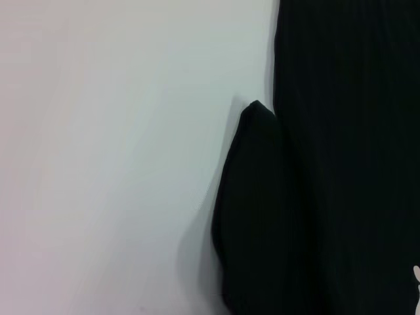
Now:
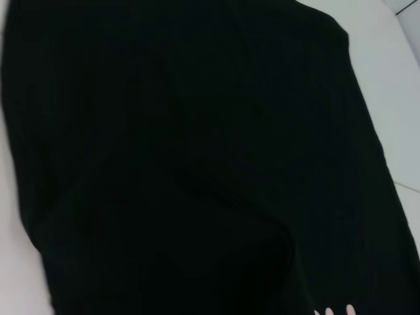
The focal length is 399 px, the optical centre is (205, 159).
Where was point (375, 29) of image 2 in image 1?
out of view
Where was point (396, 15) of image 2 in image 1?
out of view
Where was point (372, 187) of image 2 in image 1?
out of view
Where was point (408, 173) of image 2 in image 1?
out of view
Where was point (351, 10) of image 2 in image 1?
out of view
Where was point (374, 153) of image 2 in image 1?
out of view
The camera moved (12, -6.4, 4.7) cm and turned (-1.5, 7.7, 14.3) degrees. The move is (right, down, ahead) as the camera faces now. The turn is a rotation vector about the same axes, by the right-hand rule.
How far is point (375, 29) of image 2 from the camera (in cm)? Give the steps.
In image 1: out of view, so can't triangulate
Depth ≈ 83.4 cm
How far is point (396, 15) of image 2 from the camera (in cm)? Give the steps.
In image 1: out of view, so can't triangulate
Depth ≈ 98.3 cm
